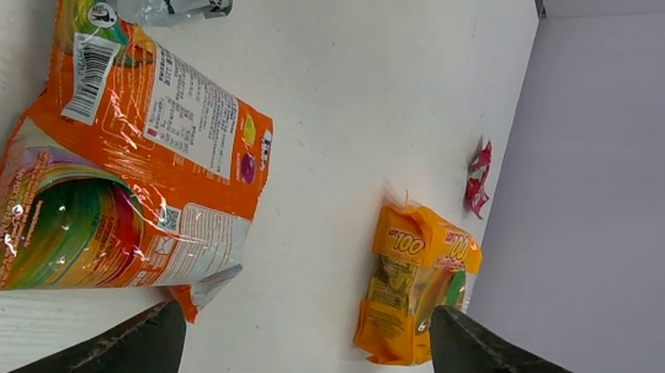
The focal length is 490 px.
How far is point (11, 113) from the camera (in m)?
0.198
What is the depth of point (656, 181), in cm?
75.5
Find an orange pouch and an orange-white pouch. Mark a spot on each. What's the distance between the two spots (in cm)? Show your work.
Orange pouch: pixel (132, 172), depth ≈ 20.6 cm
Orange-white pouch: pixel (425, 254), depth ≈ 45.7 cm
Gap in the image plane ≈ 18.2 cm
Depth gap = 45.7 − 20.6 = 25.1 cm
Straight-line distance = √(gap in the image plane² + depth gap²) = √(18.2² + 25.1²) = 31.0 cm
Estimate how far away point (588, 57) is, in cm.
83.7
